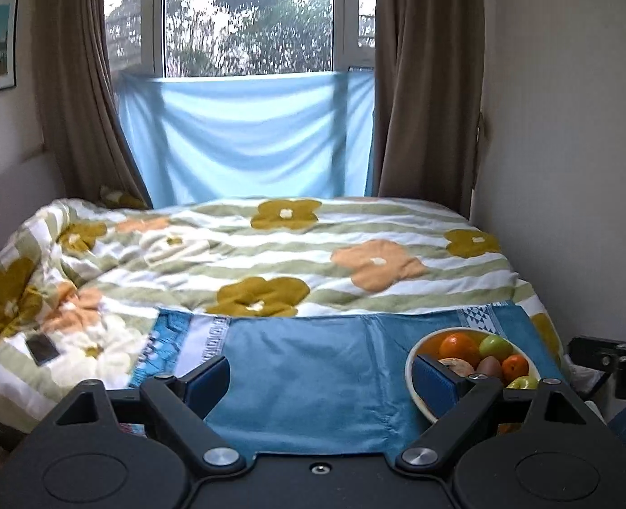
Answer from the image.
1. If you stretched a string from the wall at (x=574, y=151) straight to the dark phone at (x=42, y=349), how long would it be? Measure in cm.
173.7 centimeters.
2. What's the camera depth reading for the floral striped duvet at (x=308, y=259)? Measure in cm.
106.8 centimeters.
3. From the camera, how far is the light blue sheet at (x=246, y=137)? Measure in cm.
163.5 centimeters.
4. How far is the bare blue cloth at (x=308, y=376) from me, looking through this camera? Measure in cm.
44.5 centimeters.
5. What's the camera depth reading for the wall at (x=574, y=151)? Measure in cm.
82.6 centimeters.
6. Estimate the real-world distance between the bare blue cloth at (x=308, y=376) and the floral striped duvet at (x=308, y=259). Measure in cm.
64.2 centimeters.
7. How far into the scene is the spot at (x=400, y=24), counting from the camera? Measure in cm.
122.8 centimeters.
